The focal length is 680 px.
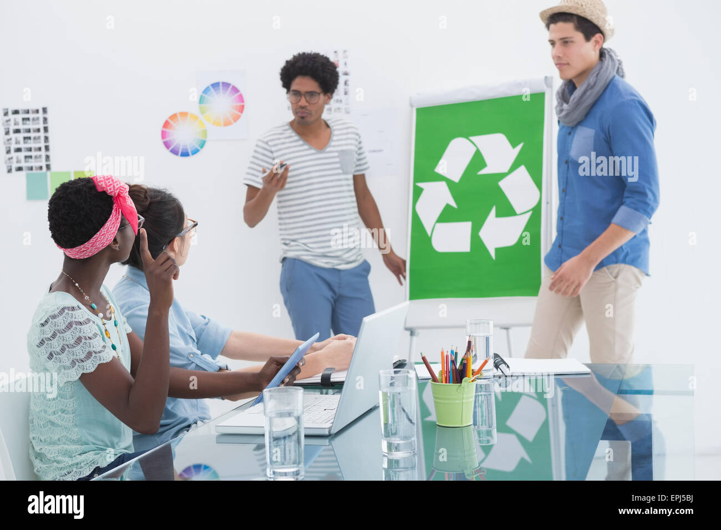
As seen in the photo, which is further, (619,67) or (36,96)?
(36,96)

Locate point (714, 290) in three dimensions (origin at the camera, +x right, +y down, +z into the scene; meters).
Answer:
(1.62, 0.12, 3.11)

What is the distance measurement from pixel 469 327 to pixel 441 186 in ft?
5.11

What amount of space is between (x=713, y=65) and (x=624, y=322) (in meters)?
1.44

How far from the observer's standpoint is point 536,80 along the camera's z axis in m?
3.02

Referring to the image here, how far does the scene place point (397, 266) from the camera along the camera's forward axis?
324 cm

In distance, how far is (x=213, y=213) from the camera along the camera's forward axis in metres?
3.43

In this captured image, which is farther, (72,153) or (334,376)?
(72,153)

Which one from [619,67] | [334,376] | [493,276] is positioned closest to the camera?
[334,376]

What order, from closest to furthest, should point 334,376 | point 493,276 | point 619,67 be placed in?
point 334,376 < point 619,67 < point 493,276

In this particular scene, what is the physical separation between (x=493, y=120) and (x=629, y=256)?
944 mm

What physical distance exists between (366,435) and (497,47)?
2466mm

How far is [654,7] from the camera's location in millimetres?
3096

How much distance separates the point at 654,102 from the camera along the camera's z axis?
3105 millimetres

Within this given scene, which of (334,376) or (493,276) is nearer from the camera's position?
(334,376)

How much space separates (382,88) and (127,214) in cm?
208

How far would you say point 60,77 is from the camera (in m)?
3.49

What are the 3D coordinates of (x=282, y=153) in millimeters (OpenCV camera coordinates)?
(-357, -508, 3080)

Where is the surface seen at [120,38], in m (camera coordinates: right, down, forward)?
(-1.22, -1.15, 3.44)

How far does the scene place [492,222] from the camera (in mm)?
3066

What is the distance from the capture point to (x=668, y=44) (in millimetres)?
3088

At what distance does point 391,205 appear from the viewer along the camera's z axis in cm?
330

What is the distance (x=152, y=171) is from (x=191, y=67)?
22.1 inches
